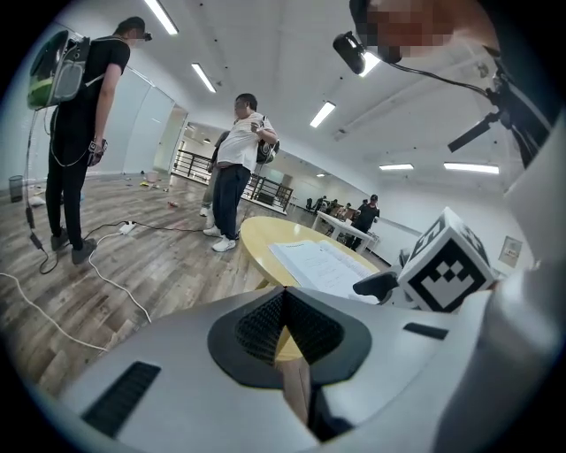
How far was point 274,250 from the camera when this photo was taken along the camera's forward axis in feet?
1.005

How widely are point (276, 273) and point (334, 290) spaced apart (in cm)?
11.4

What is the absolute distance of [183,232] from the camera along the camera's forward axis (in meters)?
1.370

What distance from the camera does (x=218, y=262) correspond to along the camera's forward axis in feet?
3.959

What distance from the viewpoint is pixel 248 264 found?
4.480 ft

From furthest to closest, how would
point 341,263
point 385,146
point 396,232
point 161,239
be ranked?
point 396,232, point 385,146, point 161,239, point 341,263

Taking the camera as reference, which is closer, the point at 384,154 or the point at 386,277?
the point at 386,277

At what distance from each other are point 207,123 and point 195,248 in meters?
4.971

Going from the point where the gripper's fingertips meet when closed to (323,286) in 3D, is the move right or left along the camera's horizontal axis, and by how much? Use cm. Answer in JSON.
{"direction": "right", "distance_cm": 6.4}

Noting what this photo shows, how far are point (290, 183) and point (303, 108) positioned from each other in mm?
3032

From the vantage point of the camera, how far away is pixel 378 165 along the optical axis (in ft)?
14.491

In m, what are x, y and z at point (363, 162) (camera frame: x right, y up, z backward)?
(3.178, 2.517, -4.696)

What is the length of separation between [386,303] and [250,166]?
1.379m

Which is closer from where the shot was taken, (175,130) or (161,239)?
(161,239)

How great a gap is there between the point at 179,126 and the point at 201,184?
92.12 inches

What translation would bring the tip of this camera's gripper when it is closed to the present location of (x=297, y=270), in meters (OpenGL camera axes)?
(0.018, -0.040, -0.150)

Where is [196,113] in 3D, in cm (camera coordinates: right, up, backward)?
(-320.5, 404.0, -350.9)

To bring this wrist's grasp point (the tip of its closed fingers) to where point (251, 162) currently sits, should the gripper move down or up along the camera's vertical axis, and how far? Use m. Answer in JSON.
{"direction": "up", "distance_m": 0.666}

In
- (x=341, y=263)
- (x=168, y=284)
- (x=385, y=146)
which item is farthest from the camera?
(x=385, y=146)

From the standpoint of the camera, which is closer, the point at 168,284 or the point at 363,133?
the point at 168,284

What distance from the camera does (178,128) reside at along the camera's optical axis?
132.08 inches

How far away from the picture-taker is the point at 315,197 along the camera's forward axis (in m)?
5.996

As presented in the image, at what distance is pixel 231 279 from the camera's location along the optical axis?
1.073 meters

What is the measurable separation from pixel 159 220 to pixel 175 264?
33.93 inches

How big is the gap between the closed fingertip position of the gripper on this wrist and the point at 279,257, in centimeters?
17.8

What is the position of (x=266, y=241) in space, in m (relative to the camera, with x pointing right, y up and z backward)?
(-0.047, -0.047, -0.347)

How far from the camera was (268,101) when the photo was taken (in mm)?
3567
